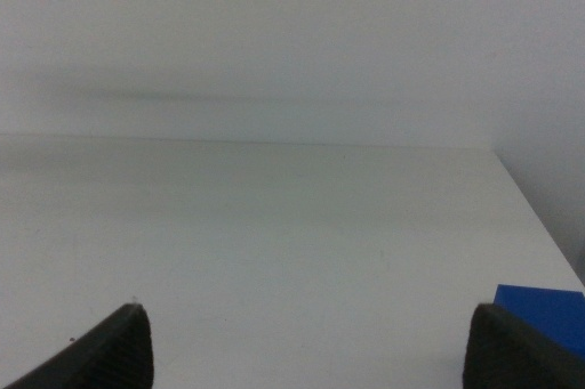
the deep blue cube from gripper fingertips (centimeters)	22.8
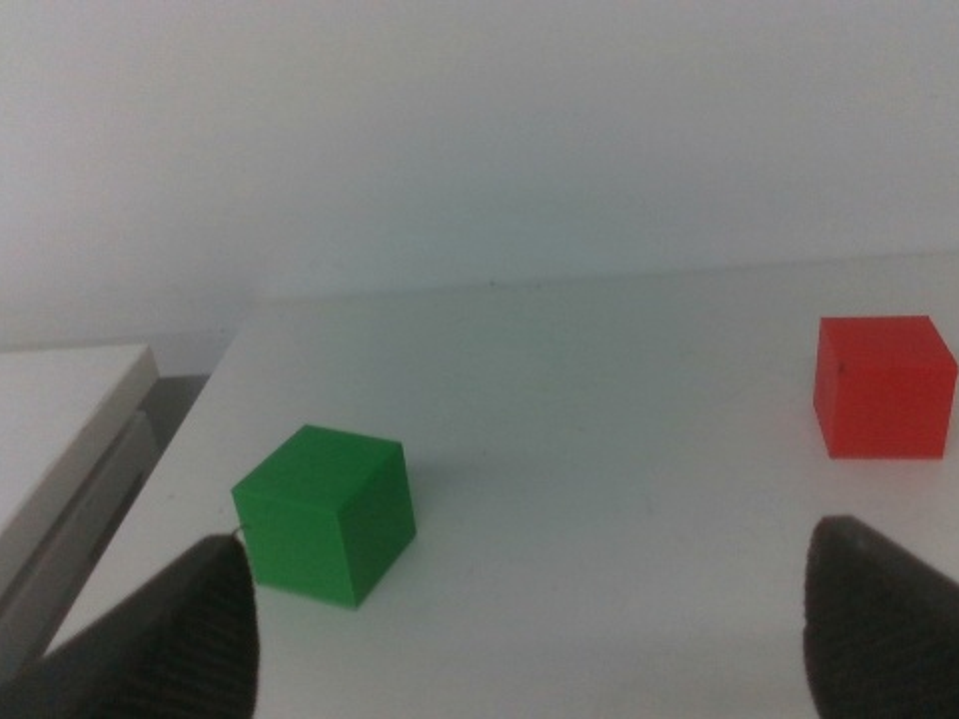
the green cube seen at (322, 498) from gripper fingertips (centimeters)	26.0
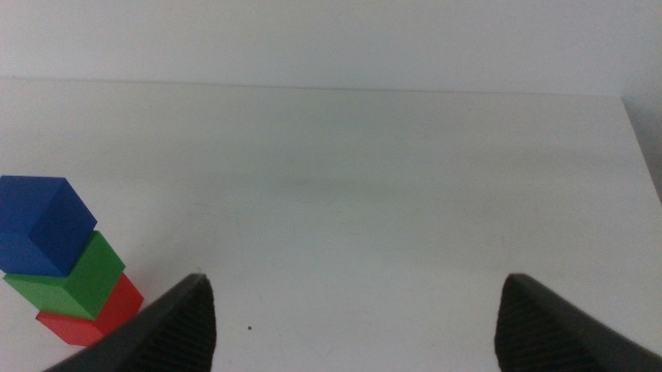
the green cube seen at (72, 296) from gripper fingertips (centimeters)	27.7
